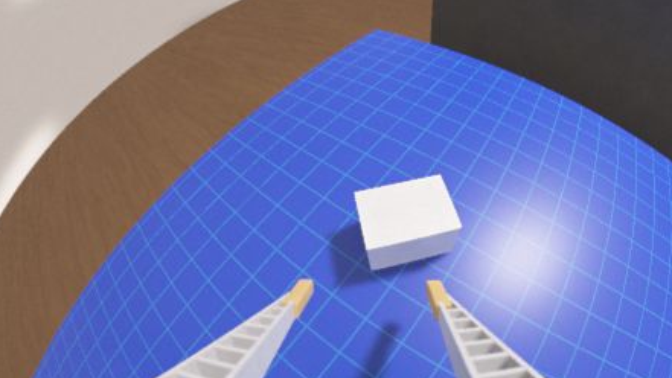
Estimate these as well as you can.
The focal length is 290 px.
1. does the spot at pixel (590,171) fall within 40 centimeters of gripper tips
yes
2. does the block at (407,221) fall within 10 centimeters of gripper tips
yes
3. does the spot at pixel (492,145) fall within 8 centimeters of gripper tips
no
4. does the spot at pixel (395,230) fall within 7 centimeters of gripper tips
yes
